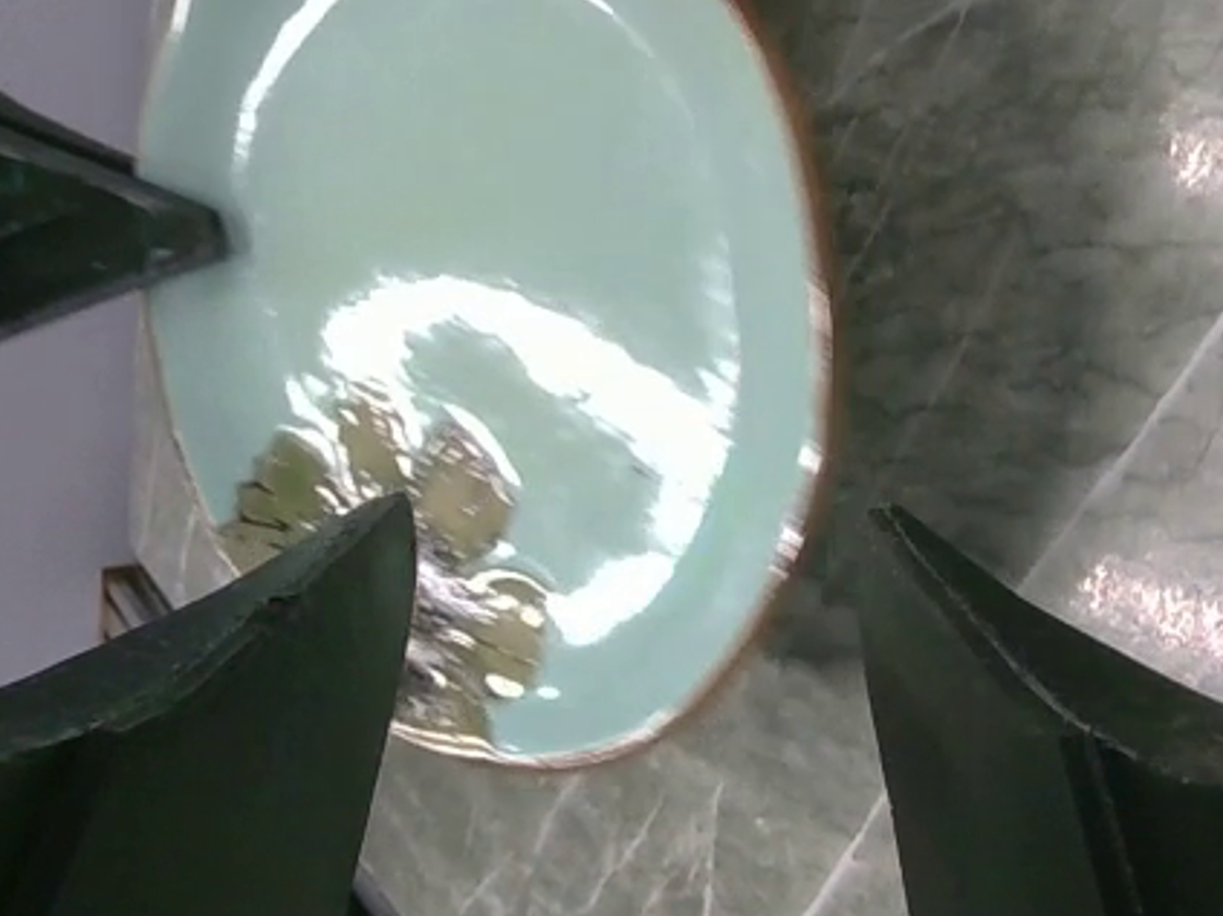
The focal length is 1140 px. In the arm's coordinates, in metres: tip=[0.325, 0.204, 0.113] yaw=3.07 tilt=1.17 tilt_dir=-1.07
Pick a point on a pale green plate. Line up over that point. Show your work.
Pale green plate: pixel (478, 111)
Spot straight below the gripper: (1079, 491)
Error right in the picture: about -0.088 m
Error up in the picture: about 0.077 m
Picture right, in the arm's axes = (cos(yaw), sin(yaw)) = (cos(3.07), sin(3.07)) = (-0.997, 0.072)
Picture up, in the arm's axes = (-sin(yaw), cos(yaw)) = (-0.072, -0.997)
Move = error right * picture right + error up * picture up = -0.088 * (-0.997, 0.072) + 0.077 * (-0.072, -0.997) = (0.082, -0.083) m
Goal = tip + move = (0.325, 0.204) + (0.082, -0.083) = (0.407, 0.121) m
Distance to move = sqrt(0.082^2 + (-0.083)^2) = 0.117 m
Lined up to begin with (within 0.02 m)? 0.117 >= 0.02, so no
